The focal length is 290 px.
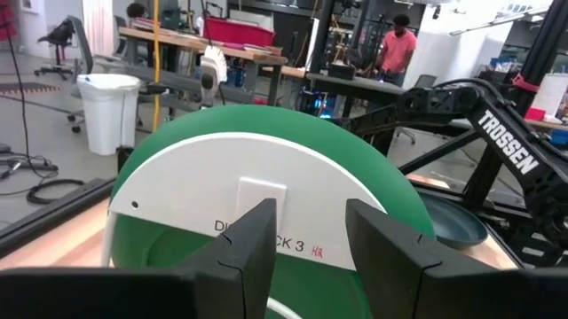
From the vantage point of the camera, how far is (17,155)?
80.08 inches

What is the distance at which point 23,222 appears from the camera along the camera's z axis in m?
0.370

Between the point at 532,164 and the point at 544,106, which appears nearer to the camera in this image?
the point at 532,164

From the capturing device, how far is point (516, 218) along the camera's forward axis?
69.9cm

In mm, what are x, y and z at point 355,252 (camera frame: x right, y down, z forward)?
(23, 29, 94)

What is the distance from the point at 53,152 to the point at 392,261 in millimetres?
2805

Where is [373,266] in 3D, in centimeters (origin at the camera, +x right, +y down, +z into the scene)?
(2.4, 2.9, 8.1)

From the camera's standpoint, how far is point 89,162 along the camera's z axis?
216.6 centimetres

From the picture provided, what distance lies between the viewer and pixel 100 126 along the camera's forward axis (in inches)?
87.06

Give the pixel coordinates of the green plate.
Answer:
(373, 177)

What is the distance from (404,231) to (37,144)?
9.774 feet

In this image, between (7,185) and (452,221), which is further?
(7,185)

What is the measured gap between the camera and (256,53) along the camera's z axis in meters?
2.033

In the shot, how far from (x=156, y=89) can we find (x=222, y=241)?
1.105 metres

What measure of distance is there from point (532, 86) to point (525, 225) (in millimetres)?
338

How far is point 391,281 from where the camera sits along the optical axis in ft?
0.232

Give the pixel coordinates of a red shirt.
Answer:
(397, 49)

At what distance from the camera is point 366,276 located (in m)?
0.086

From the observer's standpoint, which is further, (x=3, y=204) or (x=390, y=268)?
(x=3, y=204)
